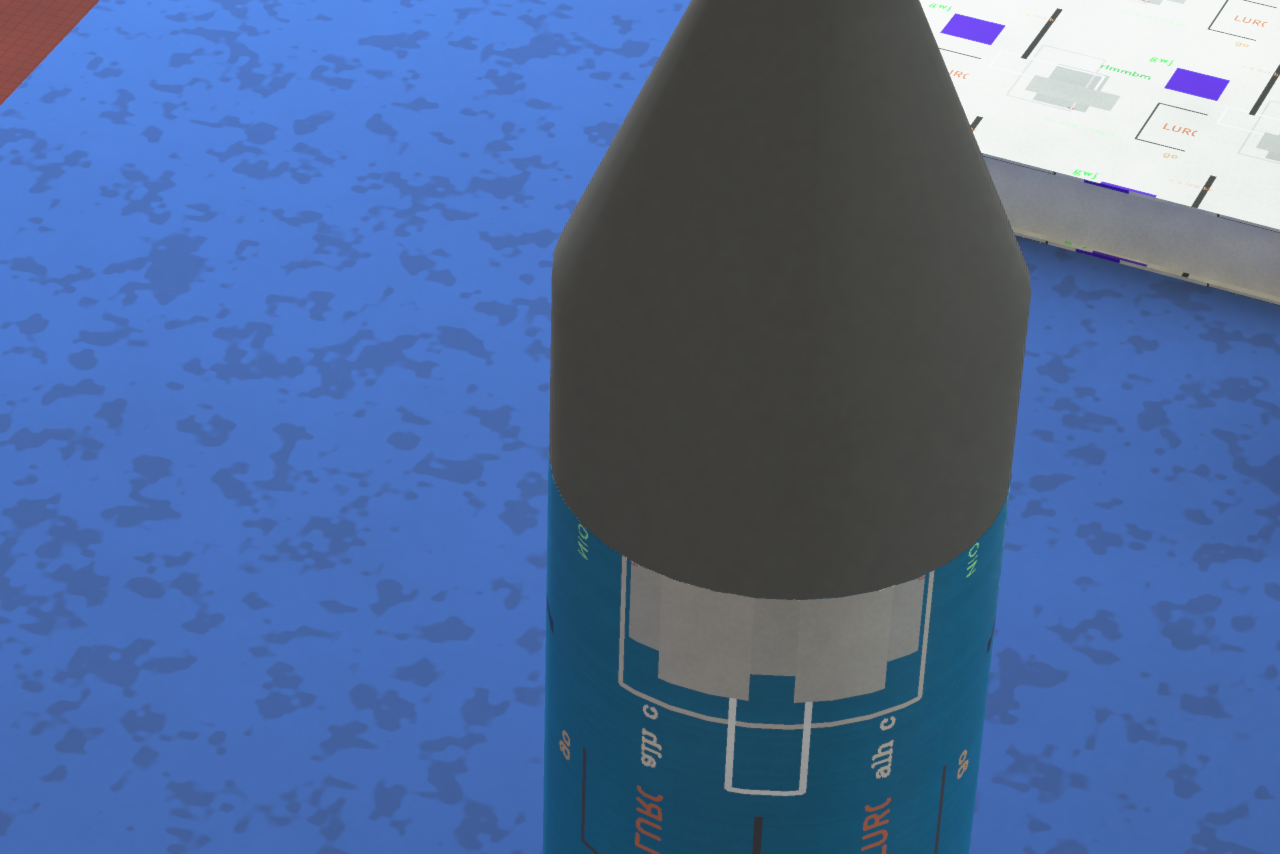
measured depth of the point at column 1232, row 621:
78.9 centimeters
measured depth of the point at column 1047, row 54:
94.4 centimeters
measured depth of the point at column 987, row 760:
74.9 centimeters
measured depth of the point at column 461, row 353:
86.4 centimeters
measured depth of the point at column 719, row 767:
57.5 centimeters
